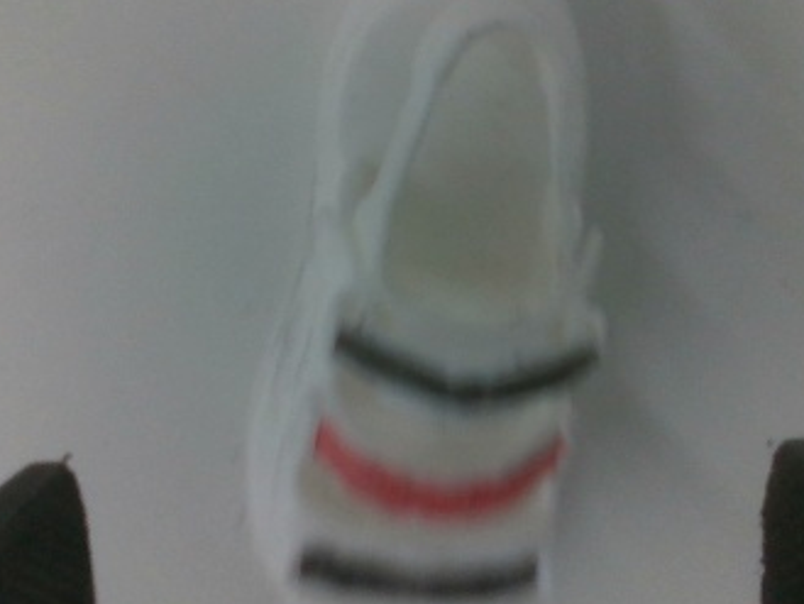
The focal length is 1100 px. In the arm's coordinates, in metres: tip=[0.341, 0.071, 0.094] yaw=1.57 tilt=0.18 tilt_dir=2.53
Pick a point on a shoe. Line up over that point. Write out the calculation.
Shoe: pixel (428, 360)
Going straight down, the gripper lands at: (392, 375)
Gap right in the picture ~ 0.006 m
Gap up in the picture ~ 0.002 m
Picture right, in the arm's axes = (cos(yaw), sin(yaw)) = (cos(1.57), sin(1.57)) = (0.001, 1.000)
Picture up, in the arm's axes = (-sin(yaw), cos(yaw)) = (-1.000, 0.001)
Move = gap right * picture right + gap up * picture up = 0.006 * (0.001, 1.000) + 0.002 * (-1.000, 0.001) = (-0.002, 0.006) m
New position = tip + move = (0.341, 0.071) + (-0.002, 0.006) = (0.339, 0.077) m
Distance to move = sqrt((-0.002)**2 + 0.006**2) = 0.006 m
Lined up before the move (within 0.02 m)? 0.006 < 0.02, so yes
